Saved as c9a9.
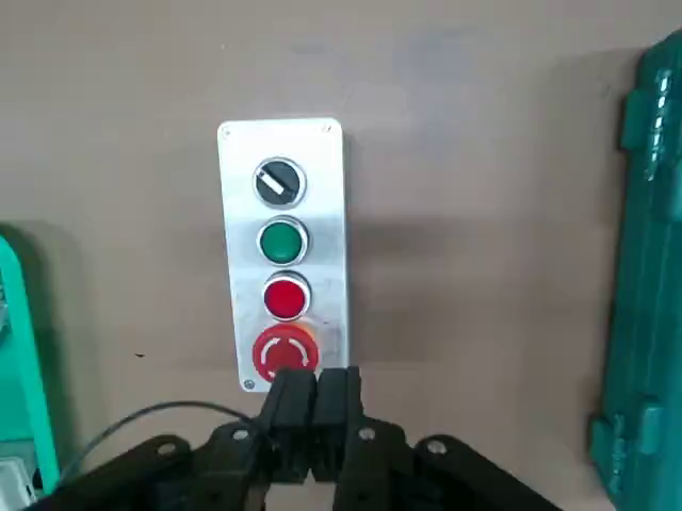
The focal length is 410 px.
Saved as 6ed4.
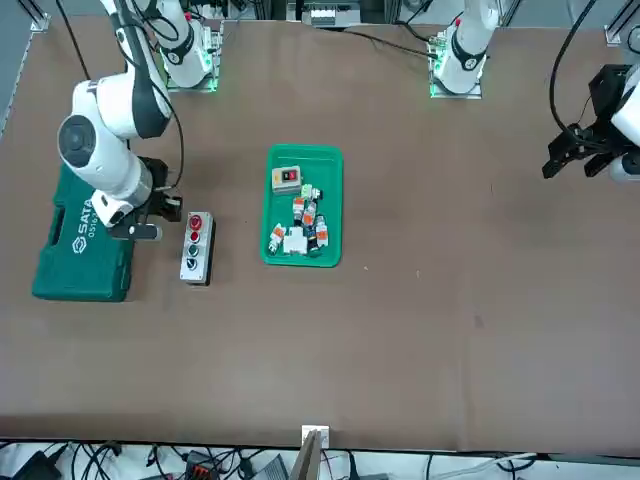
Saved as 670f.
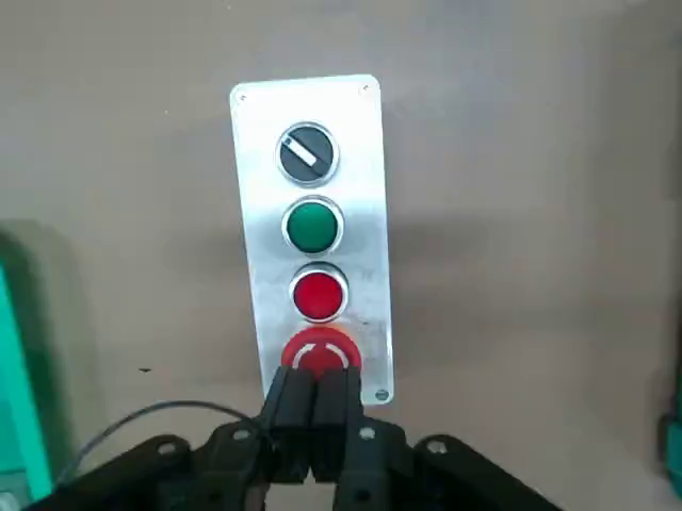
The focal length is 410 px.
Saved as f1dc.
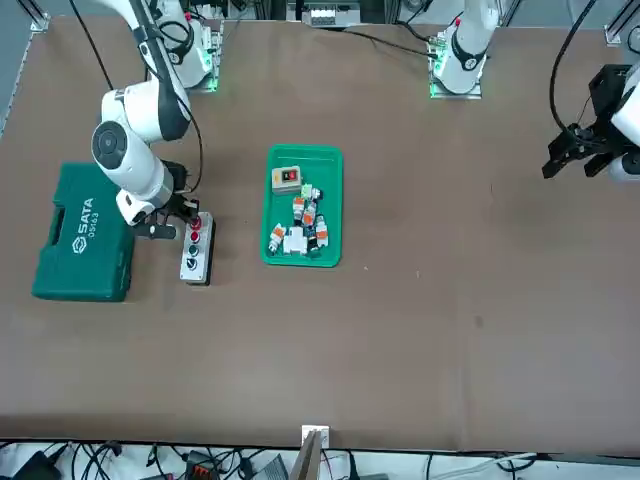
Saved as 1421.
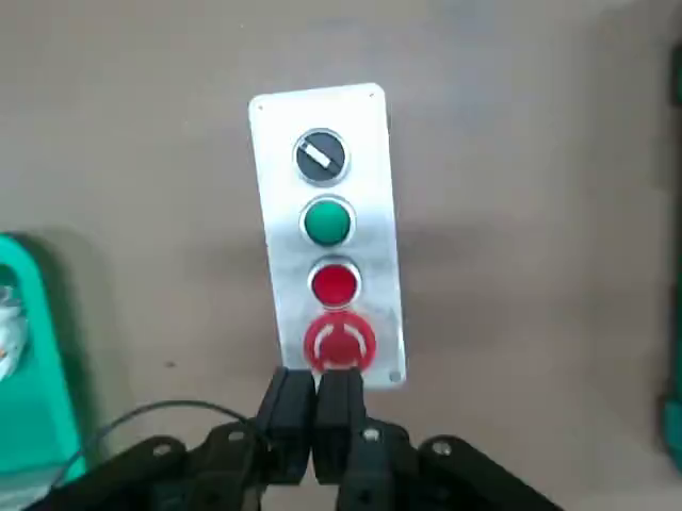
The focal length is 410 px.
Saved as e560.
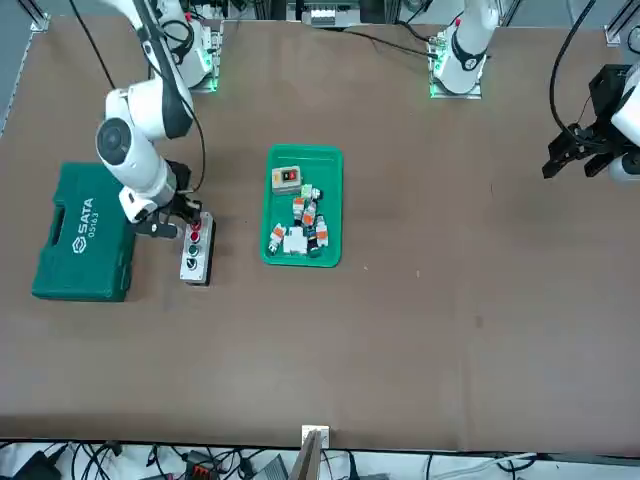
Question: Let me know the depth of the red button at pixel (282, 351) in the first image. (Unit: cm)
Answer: 24 cm

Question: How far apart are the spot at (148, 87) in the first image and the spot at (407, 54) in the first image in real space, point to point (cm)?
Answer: 18 cm

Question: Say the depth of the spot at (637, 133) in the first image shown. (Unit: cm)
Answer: 27 cm

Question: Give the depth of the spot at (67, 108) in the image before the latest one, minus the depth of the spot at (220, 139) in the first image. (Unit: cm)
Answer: 5 cm

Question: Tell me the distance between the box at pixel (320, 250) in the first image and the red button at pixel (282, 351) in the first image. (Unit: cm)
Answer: 6 cm

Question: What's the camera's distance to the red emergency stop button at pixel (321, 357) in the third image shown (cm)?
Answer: 19 cm

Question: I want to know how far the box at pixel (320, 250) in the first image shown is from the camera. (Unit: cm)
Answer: 24 cm

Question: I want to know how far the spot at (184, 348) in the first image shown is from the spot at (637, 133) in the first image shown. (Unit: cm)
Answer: 37 cm

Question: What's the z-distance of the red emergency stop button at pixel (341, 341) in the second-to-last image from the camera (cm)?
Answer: 21 cm

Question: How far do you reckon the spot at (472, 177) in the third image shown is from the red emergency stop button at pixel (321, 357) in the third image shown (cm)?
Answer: 15 cm

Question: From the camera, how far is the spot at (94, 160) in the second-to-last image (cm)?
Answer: 29 cm

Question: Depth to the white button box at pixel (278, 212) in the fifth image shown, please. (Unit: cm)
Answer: 22 cm

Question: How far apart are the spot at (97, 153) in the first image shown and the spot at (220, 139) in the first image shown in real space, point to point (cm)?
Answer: 13 cm

